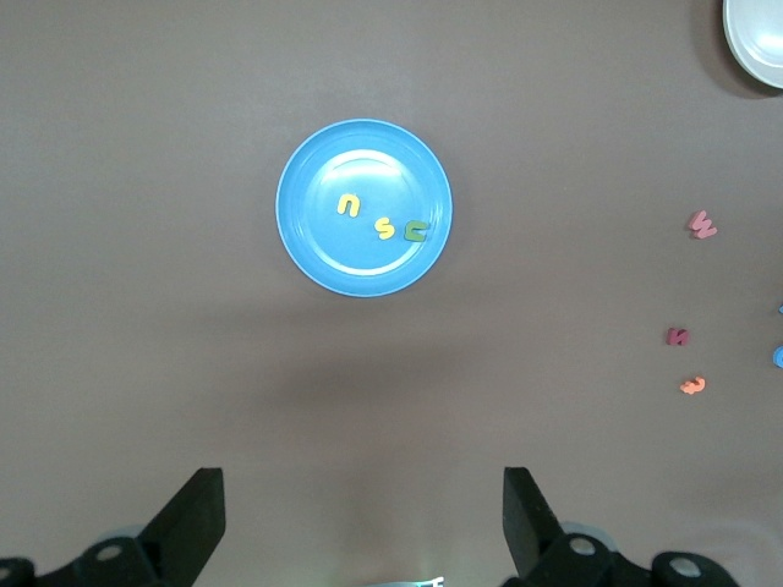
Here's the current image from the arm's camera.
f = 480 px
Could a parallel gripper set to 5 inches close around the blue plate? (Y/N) N
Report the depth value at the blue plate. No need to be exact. ~22 inches
